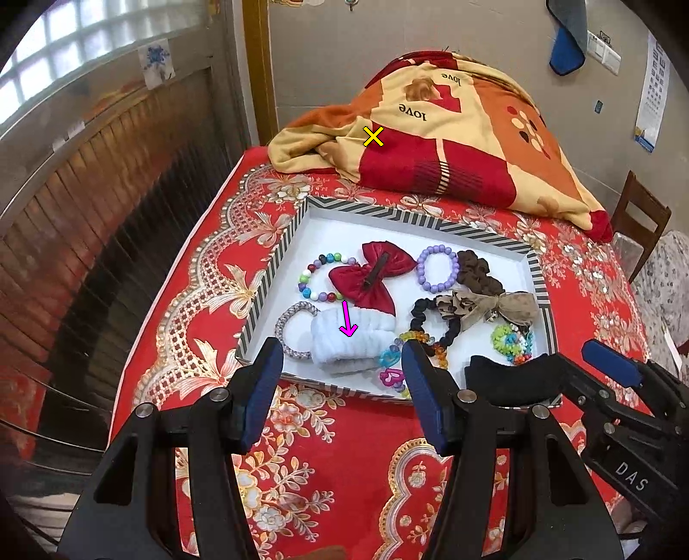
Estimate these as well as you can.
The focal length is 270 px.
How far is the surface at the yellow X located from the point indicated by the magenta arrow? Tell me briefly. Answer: Looks like 0.349 m.
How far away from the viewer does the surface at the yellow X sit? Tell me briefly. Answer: Estimated at 0.404 m.
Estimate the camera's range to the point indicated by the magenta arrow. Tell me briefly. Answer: It's roughly 0.217 m from the lens.
